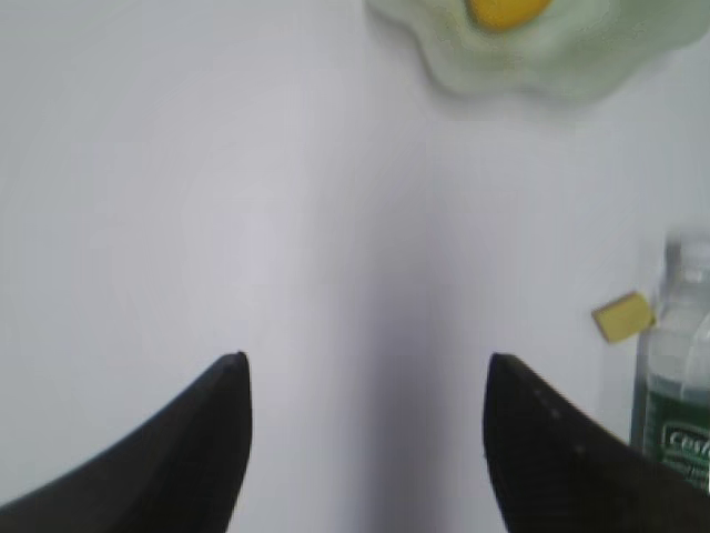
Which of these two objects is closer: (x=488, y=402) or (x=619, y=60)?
(x=488, y=402)

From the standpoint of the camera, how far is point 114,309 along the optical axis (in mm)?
344

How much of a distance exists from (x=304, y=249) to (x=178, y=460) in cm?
26.7

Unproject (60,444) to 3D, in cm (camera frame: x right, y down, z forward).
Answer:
(-18.6, 12.5, 34.8)

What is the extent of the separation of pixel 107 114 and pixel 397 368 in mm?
240

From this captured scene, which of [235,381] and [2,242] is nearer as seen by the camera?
[235,381]

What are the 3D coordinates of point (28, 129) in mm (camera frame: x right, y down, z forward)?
(-201, -72, 339)

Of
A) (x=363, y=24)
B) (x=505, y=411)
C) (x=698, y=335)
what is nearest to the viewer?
(x=505, y=411)

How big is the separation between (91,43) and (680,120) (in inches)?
14.39

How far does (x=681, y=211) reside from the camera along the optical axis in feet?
1.13

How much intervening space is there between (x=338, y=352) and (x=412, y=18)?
8.36 inches

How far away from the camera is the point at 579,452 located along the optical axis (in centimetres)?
8.0

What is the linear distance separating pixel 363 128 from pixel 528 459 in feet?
0.89

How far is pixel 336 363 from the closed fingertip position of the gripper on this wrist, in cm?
23.0

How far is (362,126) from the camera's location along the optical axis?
0.34 meters

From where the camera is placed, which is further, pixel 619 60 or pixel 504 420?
pixel 619 60

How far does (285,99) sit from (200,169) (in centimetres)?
6.9

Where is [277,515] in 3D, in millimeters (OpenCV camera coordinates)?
(-49, 171, 351)

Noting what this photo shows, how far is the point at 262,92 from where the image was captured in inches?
13.34

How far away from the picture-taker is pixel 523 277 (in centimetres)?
34.5

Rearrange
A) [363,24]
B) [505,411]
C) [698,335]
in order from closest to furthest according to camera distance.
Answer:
[505,411] < [698,335] < [363,24]

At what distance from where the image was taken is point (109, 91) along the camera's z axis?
0.34 meters

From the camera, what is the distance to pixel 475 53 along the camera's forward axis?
0.34m

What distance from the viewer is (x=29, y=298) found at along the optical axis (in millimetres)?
344

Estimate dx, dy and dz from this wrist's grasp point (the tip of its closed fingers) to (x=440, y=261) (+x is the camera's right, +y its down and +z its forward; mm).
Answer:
(52, -23, 223)

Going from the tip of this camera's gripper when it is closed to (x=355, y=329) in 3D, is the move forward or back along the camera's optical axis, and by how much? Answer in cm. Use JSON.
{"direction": "forward", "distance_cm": 22.5}

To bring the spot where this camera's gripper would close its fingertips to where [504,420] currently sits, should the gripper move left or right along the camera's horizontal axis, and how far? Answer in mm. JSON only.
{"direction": "right", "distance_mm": 26}
